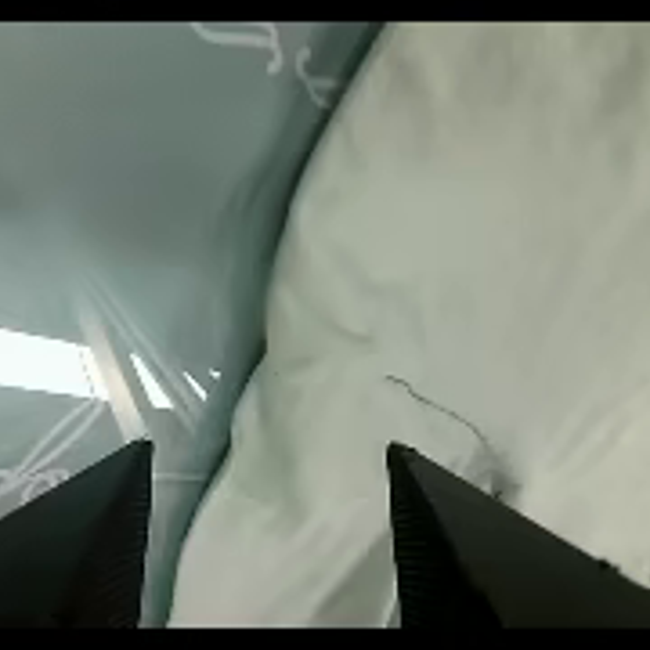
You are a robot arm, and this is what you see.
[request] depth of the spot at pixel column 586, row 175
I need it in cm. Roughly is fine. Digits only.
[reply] 30
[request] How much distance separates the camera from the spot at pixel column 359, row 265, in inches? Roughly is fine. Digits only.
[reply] 10
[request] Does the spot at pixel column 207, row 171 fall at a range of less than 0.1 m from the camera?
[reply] Nope
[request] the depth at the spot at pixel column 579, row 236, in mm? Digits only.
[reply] 317
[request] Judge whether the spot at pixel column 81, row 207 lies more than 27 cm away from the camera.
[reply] Nope
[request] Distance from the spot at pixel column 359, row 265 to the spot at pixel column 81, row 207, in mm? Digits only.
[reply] 97
